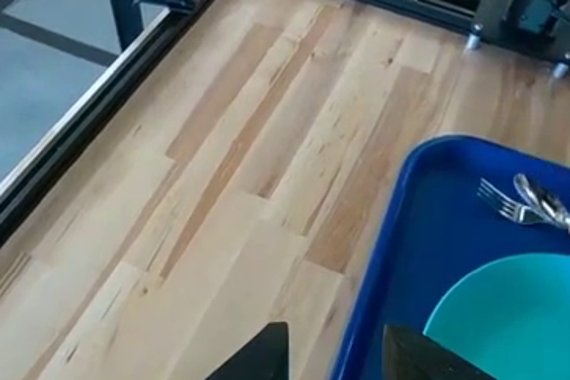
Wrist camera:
distance from camera to the tray at (443, 236)? A rough figure will do.
=> 471 mm
Along the approach vector, what's the offset from the TCP to the fork at (517, 212)? A rough figure will do.
=> 375 mm
distance left right from fingers to the tray at (443, 236)? A rough figure will do.
=> Right 125 mm
How far should the hand move laterally to line up with the fork at (517, 212)? A rough figure will do.
=> Right 200 mm
